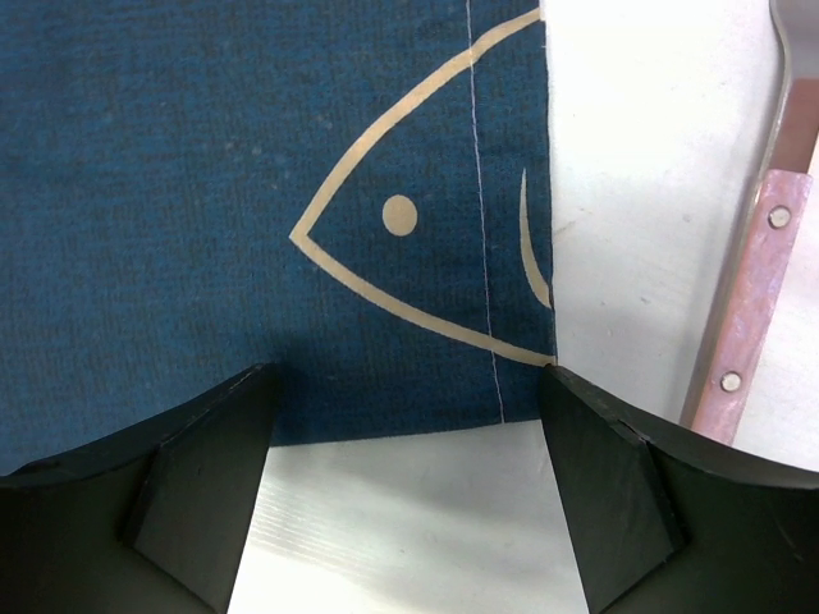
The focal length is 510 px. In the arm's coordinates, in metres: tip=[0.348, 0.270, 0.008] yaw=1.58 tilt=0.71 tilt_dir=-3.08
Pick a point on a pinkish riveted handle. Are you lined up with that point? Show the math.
Pinkish riveted handle: at (754, 301)
Where the gripper would land if it went straight down: (405, 374)
Gap right in the picture ≈ 0.099 m
Gap up in the picture ≈ 0.021 m
Picture right, in the arm's axes = (cos(yaw), sin(yaw)) = (cos(1.58), sin(1.58)) = (-0.009, 1.000)
Picture up, in the arm's axes = (-sin(yaw), cos(yaw)) = (-1.000, -0.009)
Move = gap right * picture right + gap up * picture up = 0.099 * (-0.009, 1.000) + 0.021 * (-1.000, -0.009) = (-0.022, 0.099) m
Target = tip + move = (0.348, 0.270) + (-0.022, 0.099) = (0.326, 0.369) m
Length of the move = sqrt((-0.022)^2 + 0.099^2) = 0.101 m
Lined up (within 0.02 m)? 0.101 >= 0.02, so no
